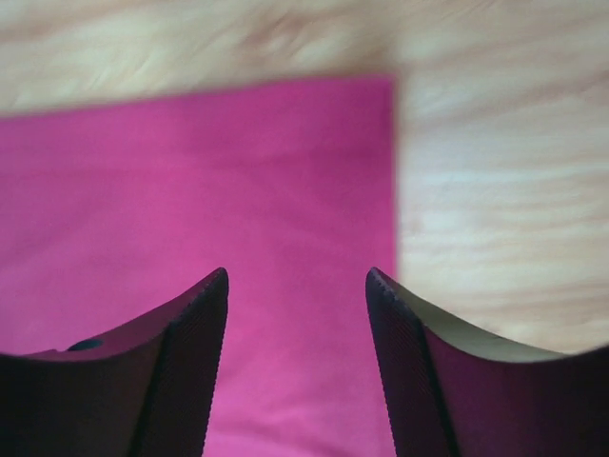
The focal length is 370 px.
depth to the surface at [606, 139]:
18 cm
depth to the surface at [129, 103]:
21 cm
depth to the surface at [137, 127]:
22 cm
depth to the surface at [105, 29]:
20 cm
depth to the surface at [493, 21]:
17 cm
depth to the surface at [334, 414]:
27 cm
